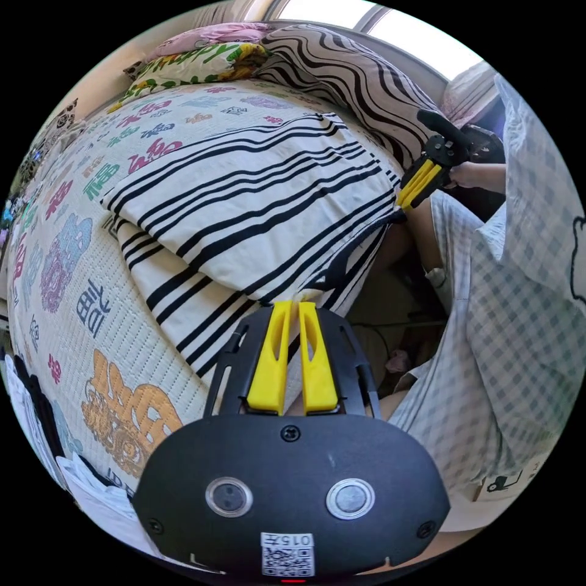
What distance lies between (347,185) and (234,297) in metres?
0.302

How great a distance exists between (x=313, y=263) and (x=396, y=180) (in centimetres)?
39.6

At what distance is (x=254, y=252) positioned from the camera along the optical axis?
204 millimetres

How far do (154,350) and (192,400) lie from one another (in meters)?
0.078

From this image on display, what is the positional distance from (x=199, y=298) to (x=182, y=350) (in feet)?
0.214

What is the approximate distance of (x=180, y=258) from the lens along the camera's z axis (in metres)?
0.190

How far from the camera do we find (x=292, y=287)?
0.686 ft

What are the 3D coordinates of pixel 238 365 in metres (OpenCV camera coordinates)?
(-0.027, 0.031, 0.074)

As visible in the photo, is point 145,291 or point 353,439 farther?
point 145,291

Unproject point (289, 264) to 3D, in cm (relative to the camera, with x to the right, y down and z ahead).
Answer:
(-0.7, -4.5, 21.8)

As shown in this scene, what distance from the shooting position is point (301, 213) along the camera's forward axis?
0.815 ft

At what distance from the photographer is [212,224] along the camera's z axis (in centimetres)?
19.1

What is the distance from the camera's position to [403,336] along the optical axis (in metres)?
0.961

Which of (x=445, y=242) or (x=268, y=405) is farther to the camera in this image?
(x=445, y=242)

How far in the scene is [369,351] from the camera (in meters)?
0.883

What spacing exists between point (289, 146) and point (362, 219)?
225 mm

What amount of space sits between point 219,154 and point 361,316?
933mm

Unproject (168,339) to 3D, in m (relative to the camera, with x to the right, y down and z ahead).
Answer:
(-0.157, 0.050, 0.174)

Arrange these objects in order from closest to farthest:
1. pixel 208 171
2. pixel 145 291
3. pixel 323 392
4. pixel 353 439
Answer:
pixel 353 439 < pixel 323 392 < pixel 145 291 < pixel 208 171

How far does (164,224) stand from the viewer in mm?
168

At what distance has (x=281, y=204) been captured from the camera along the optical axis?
0.793ft

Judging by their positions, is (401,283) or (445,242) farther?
(401,283)

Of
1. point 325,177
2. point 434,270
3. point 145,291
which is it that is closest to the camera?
point 145,291
